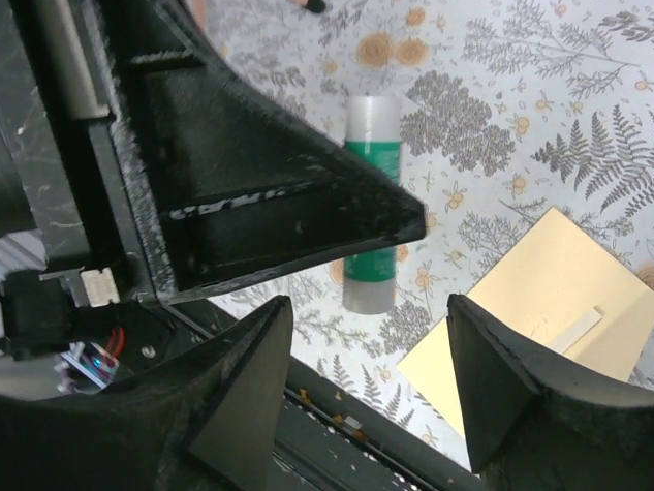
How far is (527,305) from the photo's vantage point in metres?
0.406

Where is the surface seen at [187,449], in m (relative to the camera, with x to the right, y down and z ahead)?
(-0.021, 0.031, 0.069)

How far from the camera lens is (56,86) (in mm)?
111

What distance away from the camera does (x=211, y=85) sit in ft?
0.407

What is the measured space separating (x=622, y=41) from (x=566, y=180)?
5.55 inches

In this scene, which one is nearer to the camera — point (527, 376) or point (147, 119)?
point (527, 376)

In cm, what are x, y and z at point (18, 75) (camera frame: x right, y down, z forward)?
(-6.7, -3.7, 10.4)

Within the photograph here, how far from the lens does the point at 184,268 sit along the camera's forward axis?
0.415 feet

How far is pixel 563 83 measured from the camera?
0.411 m

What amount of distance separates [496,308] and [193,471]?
0.392 meters

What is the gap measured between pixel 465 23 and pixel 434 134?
0.121m

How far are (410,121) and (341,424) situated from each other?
33.0 centimetres

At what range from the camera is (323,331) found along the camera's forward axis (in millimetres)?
480

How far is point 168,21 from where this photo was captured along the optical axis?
11.2cm

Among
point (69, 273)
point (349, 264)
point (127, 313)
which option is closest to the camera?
point (69, 273)

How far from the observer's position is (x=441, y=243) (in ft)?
1.450

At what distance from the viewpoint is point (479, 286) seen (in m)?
0.423

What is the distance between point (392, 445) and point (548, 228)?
0.268 meters

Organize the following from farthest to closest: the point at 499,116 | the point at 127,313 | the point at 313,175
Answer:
the point at 127,313, the point at 499,116, the point at 313,175

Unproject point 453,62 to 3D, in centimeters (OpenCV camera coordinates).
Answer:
(13.1, -19.0, 45.3)

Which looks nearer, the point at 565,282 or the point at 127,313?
the point at 565,282

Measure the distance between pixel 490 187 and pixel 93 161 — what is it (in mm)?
382
